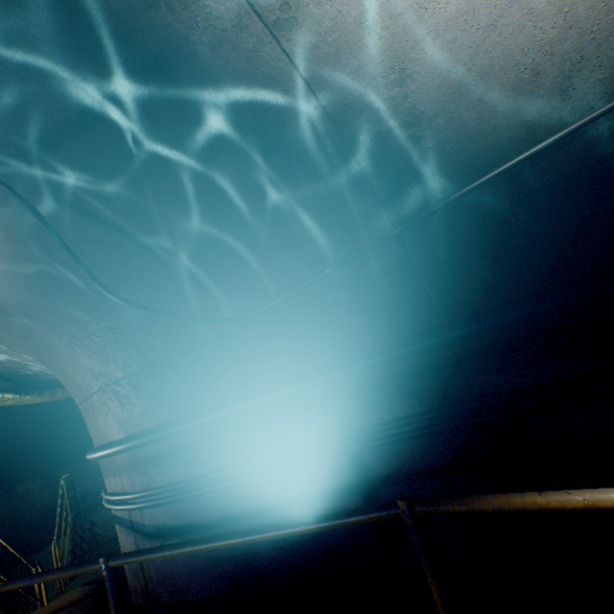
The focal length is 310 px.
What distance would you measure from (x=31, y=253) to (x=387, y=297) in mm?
2891

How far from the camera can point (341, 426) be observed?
7.95 ft

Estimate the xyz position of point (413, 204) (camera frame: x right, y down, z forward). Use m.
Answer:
(0.73, -0.70, 2.09)

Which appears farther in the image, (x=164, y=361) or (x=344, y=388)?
(x=164, y=361)

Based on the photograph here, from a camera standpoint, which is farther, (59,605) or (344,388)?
(59,605)

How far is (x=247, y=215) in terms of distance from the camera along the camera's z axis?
233 cm

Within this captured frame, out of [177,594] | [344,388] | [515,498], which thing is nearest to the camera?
[515,498]

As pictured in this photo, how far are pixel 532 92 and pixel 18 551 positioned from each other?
785 centimetres

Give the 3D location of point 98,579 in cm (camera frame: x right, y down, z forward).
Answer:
(-285, 373, 419)

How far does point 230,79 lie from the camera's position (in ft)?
6.03

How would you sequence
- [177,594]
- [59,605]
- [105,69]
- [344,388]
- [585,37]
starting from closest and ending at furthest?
[585,37]
[105,69]
[344,388]
[177,594]
[59,605]

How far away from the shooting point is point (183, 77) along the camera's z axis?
71.4 inches

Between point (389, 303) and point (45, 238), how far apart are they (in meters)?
2.74

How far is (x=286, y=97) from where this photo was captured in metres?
1.91

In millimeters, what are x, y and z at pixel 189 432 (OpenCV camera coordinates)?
(-1064, 1133, 2779)

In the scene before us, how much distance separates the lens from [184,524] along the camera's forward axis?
2.78 metres

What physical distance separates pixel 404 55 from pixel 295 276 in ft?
4.96

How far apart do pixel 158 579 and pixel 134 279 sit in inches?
111

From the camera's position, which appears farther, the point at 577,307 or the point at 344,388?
the point at 344,388

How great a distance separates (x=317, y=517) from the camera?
42.5 inches

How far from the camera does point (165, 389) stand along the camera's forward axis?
284cm

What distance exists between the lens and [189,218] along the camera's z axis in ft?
7.81

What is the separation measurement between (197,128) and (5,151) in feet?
4.08
